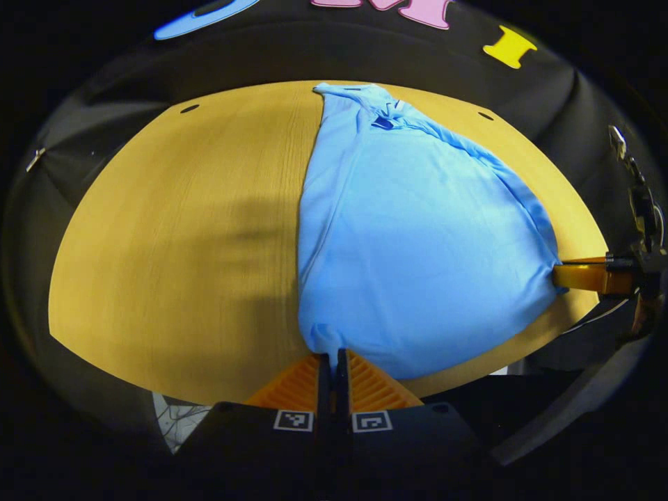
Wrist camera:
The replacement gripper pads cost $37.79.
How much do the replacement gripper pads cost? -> $37.79
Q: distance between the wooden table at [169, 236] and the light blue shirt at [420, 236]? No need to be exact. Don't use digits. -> Two hundred forty-eight millimetres
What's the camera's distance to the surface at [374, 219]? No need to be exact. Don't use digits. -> One hundred ninety-eight millimetres
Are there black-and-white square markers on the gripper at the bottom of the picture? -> Yes, there are two black-and-white square markers on it.
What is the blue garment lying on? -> The blue garment is lying on a wooden table.
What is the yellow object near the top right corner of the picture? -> It is a yellow letter shape that looks like an I.
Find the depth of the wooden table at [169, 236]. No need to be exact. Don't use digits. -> One hundred eighty-four millimetres
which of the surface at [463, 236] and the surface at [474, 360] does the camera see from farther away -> The surface at [463, 236]
